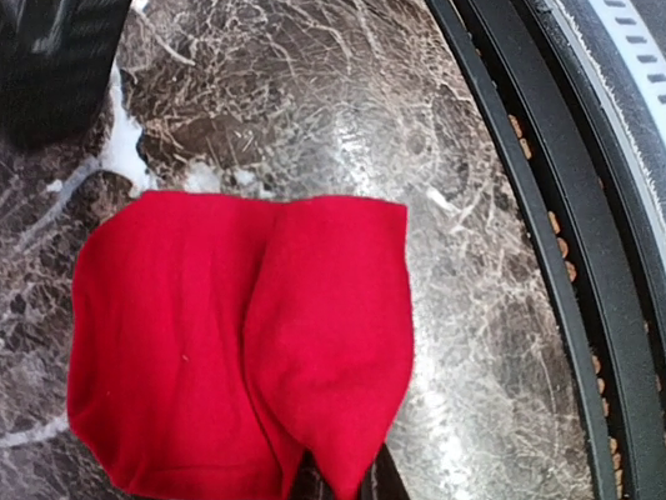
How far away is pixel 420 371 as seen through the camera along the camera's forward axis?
0.370 ft

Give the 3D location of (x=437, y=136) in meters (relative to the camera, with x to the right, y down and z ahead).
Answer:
(0.032, -0.035, 0.127)

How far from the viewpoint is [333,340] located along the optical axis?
0.085 m

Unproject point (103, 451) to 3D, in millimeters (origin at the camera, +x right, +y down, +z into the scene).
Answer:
(-59, 53, 92)

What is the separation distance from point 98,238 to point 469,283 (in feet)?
0.340

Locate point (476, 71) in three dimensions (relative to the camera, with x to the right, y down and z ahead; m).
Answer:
(0.050, -0.061, 0.134)

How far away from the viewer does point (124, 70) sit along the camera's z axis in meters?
0.116

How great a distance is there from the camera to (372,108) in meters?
0.126

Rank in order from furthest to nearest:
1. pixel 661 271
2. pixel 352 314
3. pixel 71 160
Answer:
pixel 661 271 > pixel 71 160 > pixel 352 314

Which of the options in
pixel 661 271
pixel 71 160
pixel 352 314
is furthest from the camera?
pixel 661 271

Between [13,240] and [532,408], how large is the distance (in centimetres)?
16.3

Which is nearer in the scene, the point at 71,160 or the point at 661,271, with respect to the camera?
the point at 71,160

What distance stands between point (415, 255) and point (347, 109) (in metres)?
0.048

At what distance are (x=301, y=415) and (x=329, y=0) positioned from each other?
0.425 feet

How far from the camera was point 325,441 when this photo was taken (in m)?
0.078

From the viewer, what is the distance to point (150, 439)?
9.3 centimetres

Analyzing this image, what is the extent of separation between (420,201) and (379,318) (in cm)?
4.7

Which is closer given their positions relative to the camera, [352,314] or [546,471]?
[352,314]

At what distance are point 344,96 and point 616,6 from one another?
15.7 cm

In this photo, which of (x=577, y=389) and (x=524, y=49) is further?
(x=524, y=49)

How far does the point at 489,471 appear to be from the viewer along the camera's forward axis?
4.33 inches

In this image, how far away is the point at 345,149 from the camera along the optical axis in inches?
4.79

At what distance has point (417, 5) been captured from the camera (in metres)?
0.137
